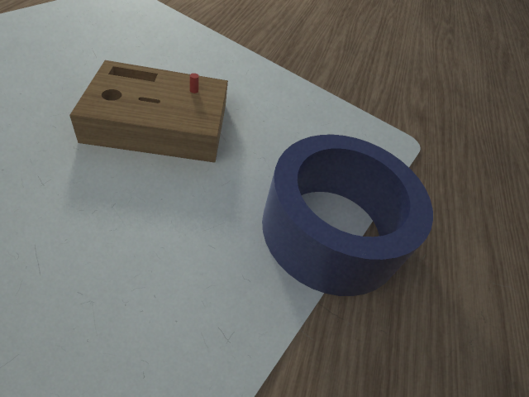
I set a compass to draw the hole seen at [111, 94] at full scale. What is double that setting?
15 millimeters

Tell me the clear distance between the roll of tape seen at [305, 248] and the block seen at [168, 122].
55 millimeters

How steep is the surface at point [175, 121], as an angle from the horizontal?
0°

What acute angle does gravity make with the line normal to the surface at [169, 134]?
89°

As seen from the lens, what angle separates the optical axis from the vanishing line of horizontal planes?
49°

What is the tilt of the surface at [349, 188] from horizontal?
90°

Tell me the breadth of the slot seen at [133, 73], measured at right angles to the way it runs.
13 millimeters

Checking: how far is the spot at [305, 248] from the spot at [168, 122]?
146 millimeters

